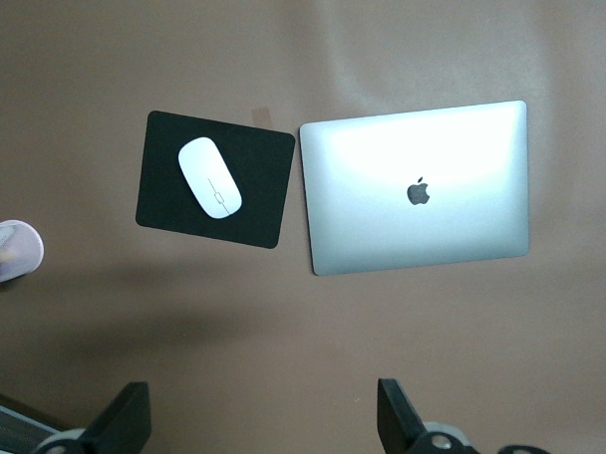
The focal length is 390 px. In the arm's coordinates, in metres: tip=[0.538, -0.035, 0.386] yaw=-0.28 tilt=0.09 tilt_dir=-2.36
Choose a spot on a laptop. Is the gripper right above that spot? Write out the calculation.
Laptop: at (421, 188)
Spot straight below the gripper: (294, 241)
Error right in the image: about 0.174 m
Error up in the image: about 0.072 m
Image right, in the arm's axes = (cos(yaw), sin(yaw)) = (cos(-0.28), sin(-0.28)) = (0.961, -0.276)
Image up, in the arm's axes = (-sin(yaw), cos(yaw)) = (0.276, 0.961)
Move = error right * image right + error up * image up = 0.174 * (0.961, -0.276) + 0.072 * (0.276, 0.961) = (0.187, 0.021) m
New position = tip + move = (0.538, -0.035) + (0.187, 0.021) = (0.725, -0.014) m
Distance to move = sqrt(0.187^2 + 0.021^2) = 0.188 m
Lined up (within 0.02 m)? 0.188 >= 0.02, so no
